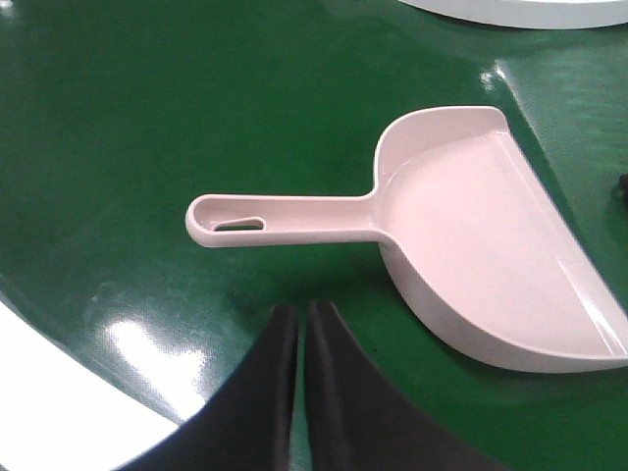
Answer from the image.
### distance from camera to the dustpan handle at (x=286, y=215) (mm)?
285 mm.

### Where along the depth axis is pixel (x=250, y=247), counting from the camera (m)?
0.365 m.

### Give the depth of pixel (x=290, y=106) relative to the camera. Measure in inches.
18.0 in.

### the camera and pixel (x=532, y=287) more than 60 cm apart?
No.

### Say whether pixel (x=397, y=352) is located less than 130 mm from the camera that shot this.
No.

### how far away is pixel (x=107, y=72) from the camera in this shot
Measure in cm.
47.4 cm.

